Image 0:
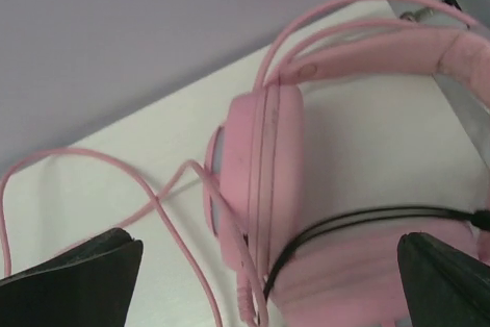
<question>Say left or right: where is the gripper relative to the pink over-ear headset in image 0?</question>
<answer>left</answer>
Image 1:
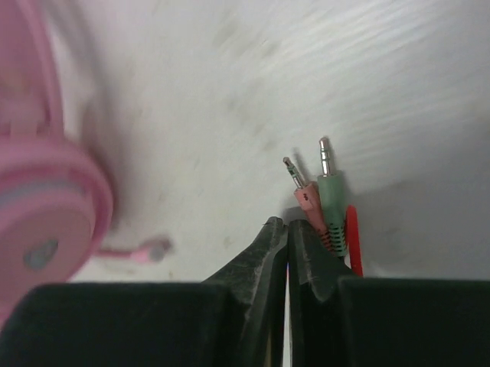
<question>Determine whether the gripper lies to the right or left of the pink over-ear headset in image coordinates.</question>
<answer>right</answer>
